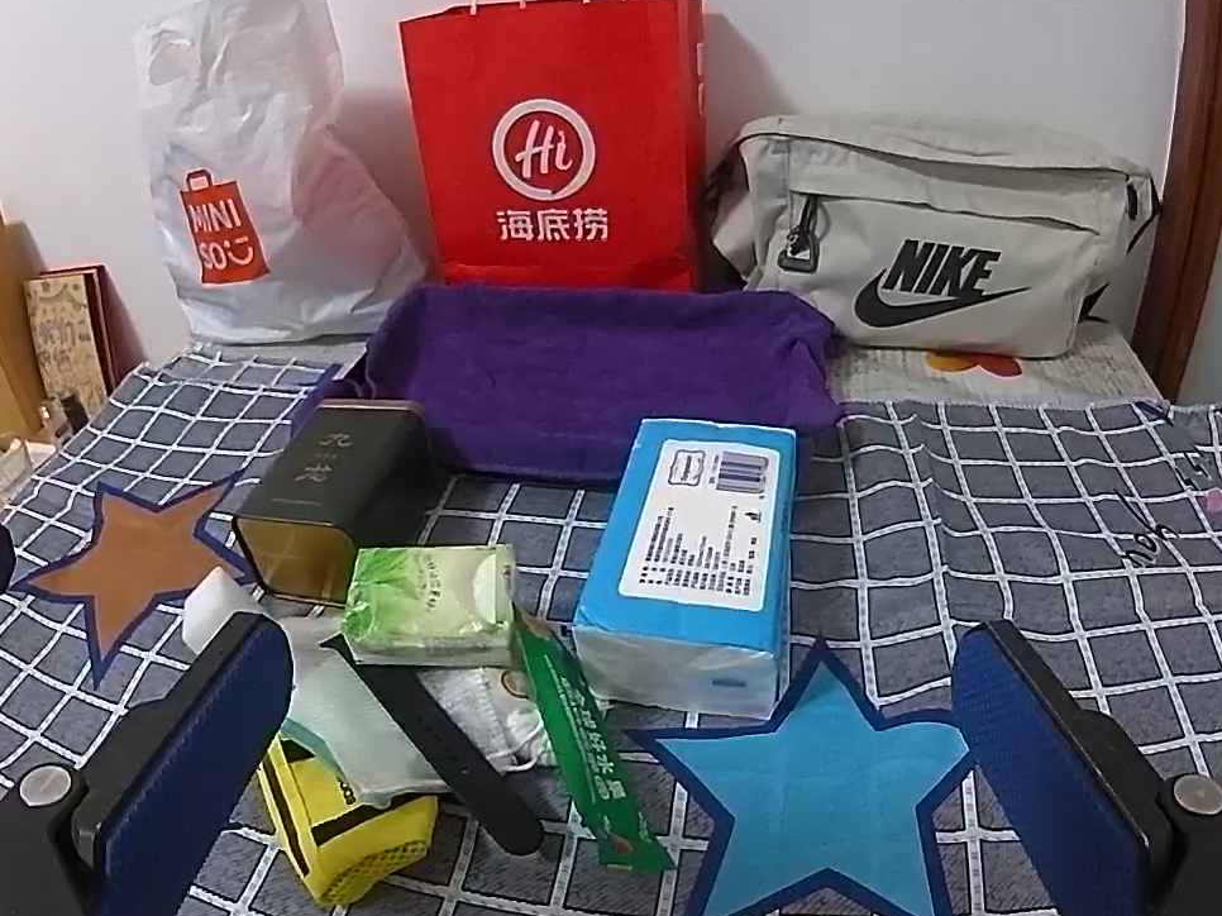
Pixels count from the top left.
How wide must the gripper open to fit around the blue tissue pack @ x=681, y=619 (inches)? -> I'd estimate 3.5 inches.
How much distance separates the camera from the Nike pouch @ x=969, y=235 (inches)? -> 22.0 inches, roughly.
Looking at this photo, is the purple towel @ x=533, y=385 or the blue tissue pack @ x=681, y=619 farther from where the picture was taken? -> The purple towel is the more distant one.
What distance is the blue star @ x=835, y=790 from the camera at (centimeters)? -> It's roughly 29.5 centimeters from the lens.
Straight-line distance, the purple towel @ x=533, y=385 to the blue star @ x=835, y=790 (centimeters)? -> That's roughly 38.1 centimeters.
